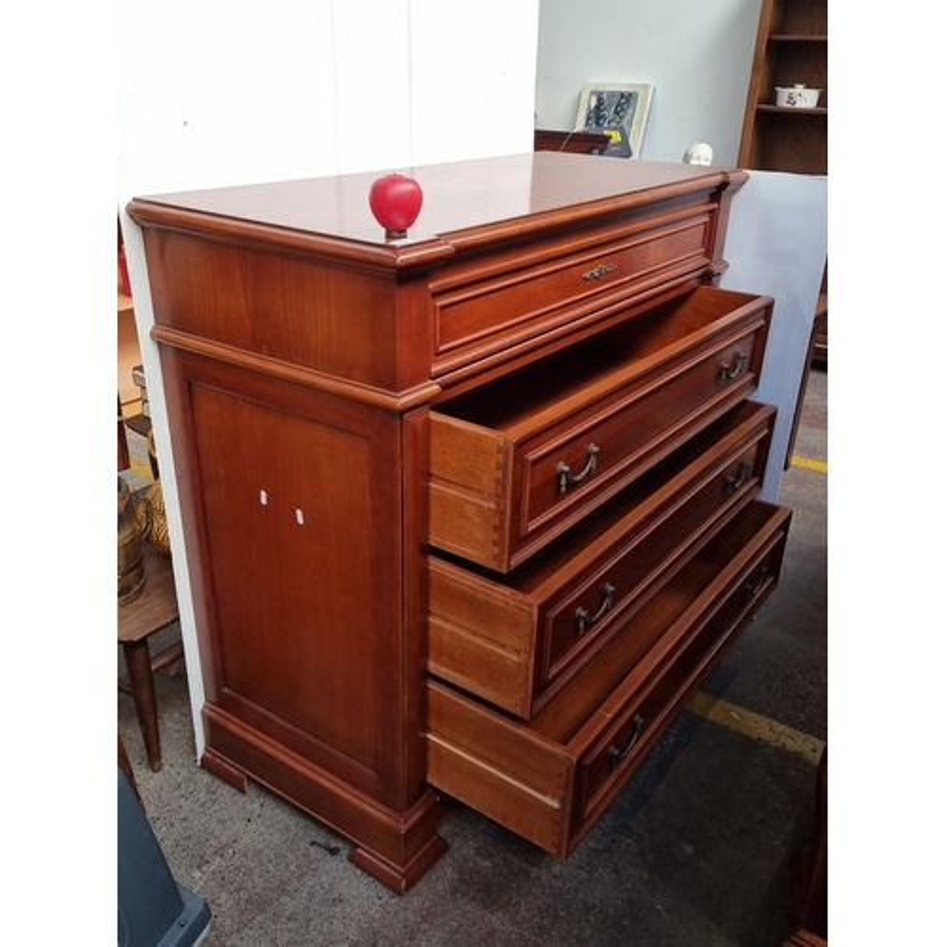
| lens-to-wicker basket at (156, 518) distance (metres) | 2.7 |
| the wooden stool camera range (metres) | 2.5 |
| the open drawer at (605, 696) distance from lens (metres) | 2.4 |
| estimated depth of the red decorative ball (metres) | 1.9 |
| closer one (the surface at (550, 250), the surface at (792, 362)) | surface at (550, 250) |
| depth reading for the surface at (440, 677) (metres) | 2.2 |
